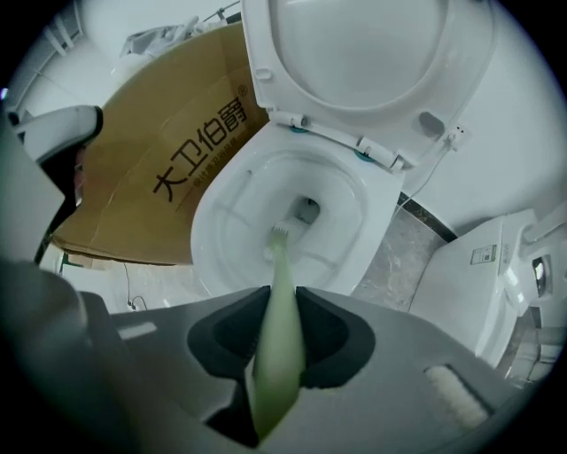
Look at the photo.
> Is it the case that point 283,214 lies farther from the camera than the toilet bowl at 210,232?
yes
